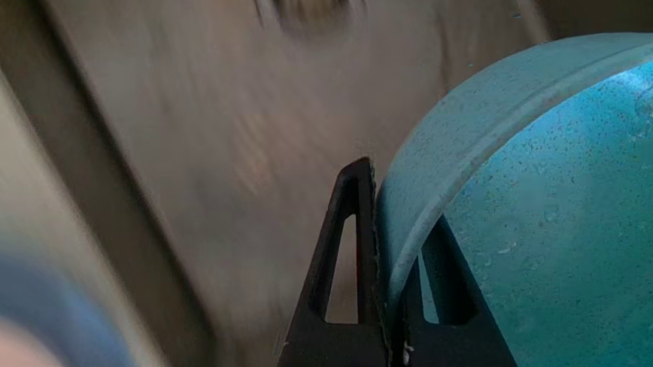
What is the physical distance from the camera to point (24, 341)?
0.210m

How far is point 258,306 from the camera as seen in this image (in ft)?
1.550

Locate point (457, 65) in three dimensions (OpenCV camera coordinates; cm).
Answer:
(14.3, -12.8, 53.7)

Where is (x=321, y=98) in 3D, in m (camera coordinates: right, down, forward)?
(-0.005, -0.087, 0.504)

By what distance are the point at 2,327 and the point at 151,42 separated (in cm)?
32.2

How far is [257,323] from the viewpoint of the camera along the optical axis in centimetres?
46.7

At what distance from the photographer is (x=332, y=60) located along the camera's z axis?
0.508 metres

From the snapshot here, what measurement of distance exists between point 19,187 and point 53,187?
14mm

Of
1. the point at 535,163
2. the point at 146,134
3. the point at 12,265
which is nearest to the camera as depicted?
the point at 535,163

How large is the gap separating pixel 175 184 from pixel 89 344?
261 millimetres

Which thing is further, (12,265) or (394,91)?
(394,91)

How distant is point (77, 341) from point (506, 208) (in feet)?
0.626

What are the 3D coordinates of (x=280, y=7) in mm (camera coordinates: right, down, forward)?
(-46, -177, 497)

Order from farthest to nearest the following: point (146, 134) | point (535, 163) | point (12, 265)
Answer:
1. point (146, 134)
2. point (12, 265)
3. point (535, 163)

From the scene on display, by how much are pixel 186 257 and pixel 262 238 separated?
7.5 cm

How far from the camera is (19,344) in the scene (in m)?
0.209

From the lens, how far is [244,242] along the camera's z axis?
479 millimetres

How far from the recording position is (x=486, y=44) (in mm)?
544

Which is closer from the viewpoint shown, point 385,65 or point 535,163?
point 535,163

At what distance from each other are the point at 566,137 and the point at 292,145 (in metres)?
0.360

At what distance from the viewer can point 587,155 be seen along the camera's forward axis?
157 millimetres

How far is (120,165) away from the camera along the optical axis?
45.4cm

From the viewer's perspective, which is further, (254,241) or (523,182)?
(254,241)
